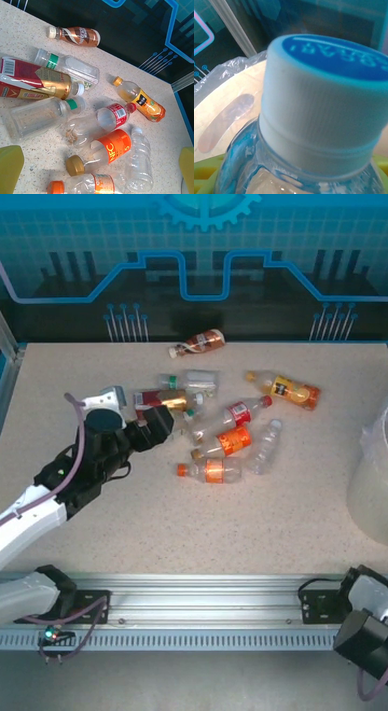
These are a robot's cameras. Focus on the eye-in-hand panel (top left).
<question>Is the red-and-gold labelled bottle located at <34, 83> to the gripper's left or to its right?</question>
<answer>left</answer>
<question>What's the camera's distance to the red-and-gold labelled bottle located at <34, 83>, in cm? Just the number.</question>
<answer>29.2</answer>
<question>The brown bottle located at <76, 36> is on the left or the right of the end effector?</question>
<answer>left</answer>
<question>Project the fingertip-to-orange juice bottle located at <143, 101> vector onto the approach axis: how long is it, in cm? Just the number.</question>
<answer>37.4</answer>
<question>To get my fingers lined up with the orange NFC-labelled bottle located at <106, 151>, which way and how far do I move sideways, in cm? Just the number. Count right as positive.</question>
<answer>1.3</answer>
